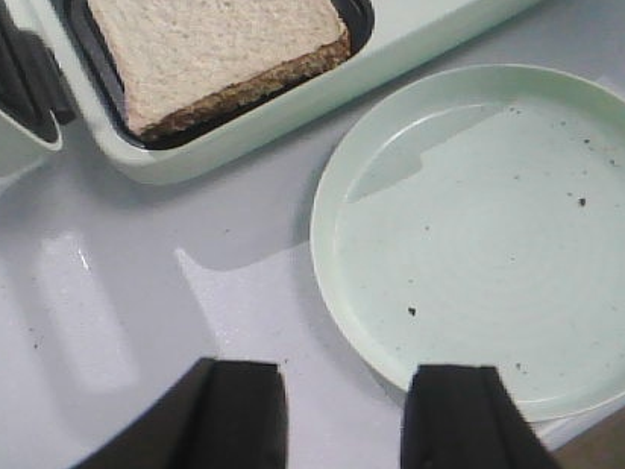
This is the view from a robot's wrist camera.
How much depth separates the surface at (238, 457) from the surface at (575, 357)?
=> 247mm
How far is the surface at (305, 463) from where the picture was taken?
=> 340mm
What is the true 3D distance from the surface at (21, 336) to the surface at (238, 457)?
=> 326mm
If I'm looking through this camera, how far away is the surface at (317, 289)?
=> 372mm
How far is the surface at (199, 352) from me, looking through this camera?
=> 368mm
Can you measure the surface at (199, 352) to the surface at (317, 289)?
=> 66mm
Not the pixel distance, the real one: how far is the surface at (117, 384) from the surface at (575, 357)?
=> 218mm
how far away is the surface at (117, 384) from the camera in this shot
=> 368mm
